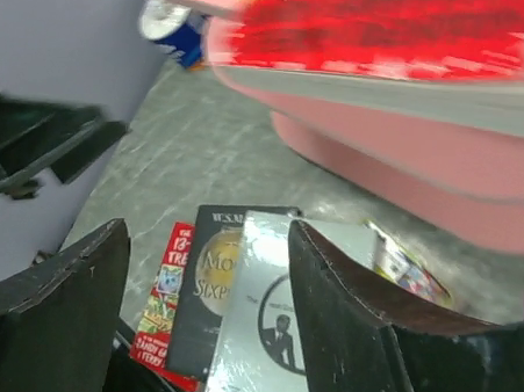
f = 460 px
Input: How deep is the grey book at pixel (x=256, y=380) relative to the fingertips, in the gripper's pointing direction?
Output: Around 5.7 centimeters forward.
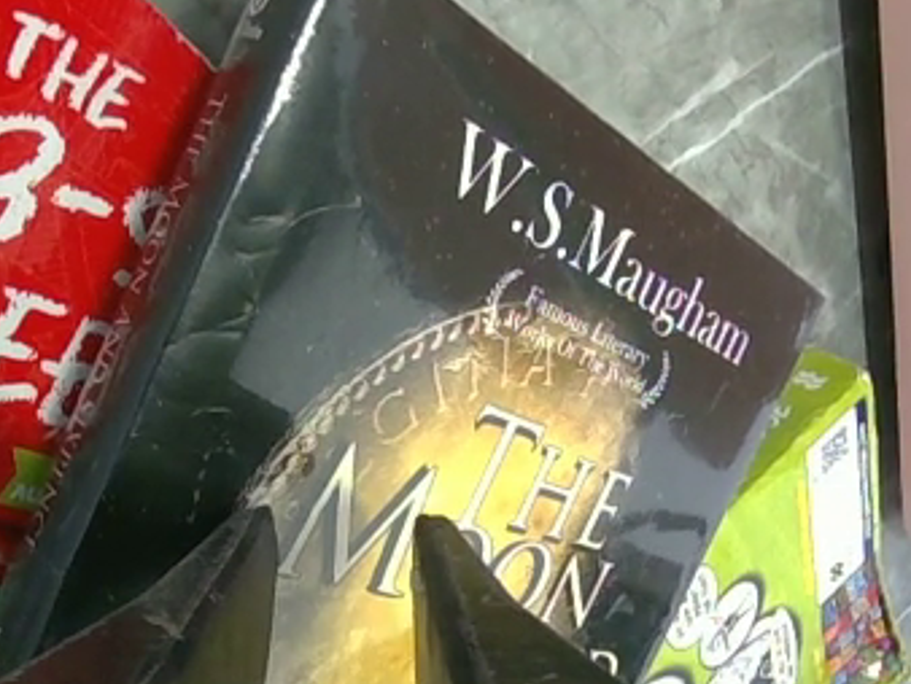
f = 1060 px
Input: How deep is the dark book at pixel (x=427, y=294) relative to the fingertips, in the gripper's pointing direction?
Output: Around 3.2 centimeters forward.
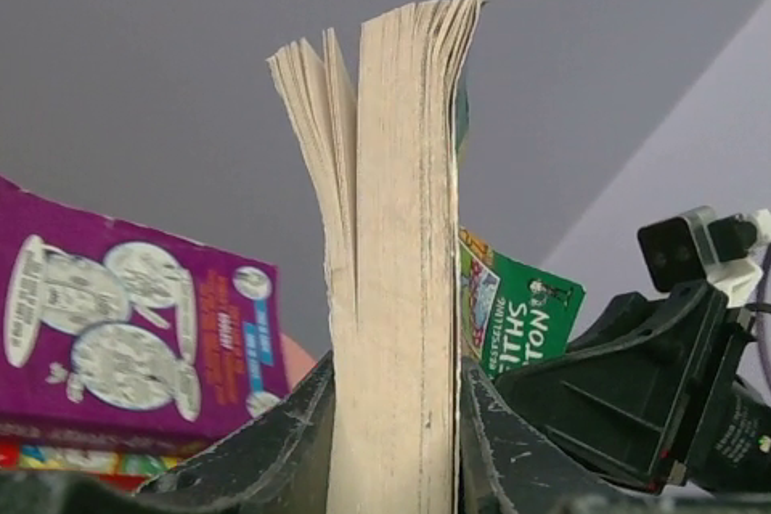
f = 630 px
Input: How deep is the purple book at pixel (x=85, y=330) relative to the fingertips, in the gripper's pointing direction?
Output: Around 9.3 centimeters forward.
